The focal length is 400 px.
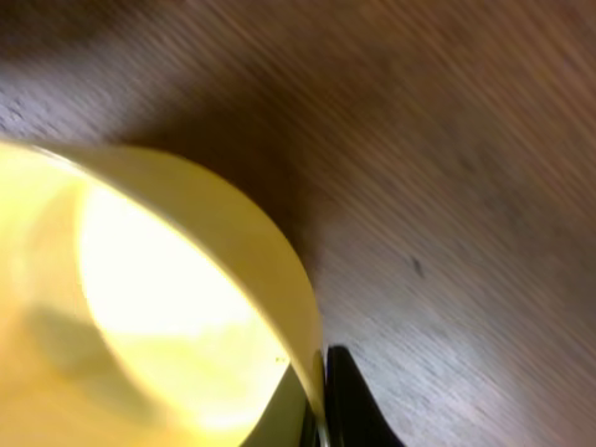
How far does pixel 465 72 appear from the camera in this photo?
0.096m

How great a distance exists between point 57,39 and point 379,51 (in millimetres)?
81

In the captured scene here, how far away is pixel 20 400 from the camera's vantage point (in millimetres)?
127

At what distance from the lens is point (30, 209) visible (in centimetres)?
11.6

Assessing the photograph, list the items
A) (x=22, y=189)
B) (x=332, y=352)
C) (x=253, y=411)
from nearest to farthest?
1. (x=332, y=352)
2. (x=22, y=189)
3. (x=253, y=411)

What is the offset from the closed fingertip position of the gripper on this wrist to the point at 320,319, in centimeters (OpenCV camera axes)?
(0.2, -0.3, 3.4)

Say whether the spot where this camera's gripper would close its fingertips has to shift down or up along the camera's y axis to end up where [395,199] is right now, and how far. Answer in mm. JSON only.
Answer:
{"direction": "up", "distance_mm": 41}

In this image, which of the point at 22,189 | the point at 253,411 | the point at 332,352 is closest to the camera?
the point at 332,352

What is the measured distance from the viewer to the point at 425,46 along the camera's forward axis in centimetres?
9.5

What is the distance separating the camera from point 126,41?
0.339 ft

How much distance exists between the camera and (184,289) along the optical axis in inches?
5.00

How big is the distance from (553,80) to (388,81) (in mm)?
40

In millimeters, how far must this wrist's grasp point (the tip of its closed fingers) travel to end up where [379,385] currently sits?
52

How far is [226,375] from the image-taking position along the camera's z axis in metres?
0.135

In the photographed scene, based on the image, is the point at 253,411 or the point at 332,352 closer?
the point at 332,352

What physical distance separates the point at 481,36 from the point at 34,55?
4.41 inches

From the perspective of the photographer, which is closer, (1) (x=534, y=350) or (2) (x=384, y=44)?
(2) (x=384, y=44)

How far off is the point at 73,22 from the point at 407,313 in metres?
0.121

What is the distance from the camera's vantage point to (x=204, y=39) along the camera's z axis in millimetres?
101

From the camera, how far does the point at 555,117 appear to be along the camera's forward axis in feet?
0.318

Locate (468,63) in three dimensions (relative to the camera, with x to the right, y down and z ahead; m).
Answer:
(0.042, -0.039, 0.095)

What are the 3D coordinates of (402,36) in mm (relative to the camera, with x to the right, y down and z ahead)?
(25, -45, 95)

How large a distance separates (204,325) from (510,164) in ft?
0.337

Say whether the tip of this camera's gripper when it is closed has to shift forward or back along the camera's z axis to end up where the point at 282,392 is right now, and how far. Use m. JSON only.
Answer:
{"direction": "back", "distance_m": 0.025}

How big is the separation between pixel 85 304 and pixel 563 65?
15.3cm

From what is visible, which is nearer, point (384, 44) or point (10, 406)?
point (384, 44)

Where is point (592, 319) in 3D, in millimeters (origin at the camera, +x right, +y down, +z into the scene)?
(92, 30, 118)
